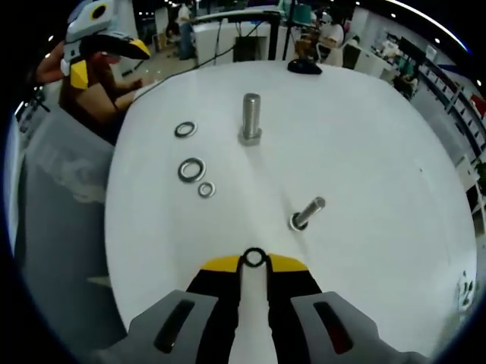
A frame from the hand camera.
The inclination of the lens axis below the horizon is 61°.
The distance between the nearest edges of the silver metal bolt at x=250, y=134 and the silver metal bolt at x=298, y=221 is 10.1 cm.
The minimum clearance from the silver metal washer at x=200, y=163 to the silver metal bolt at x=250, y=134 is 5.6 cm.
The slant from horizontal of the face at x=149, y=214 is 0°.
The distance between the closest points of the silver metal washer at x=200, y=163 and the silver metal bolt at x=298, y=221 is 10.8 cm.
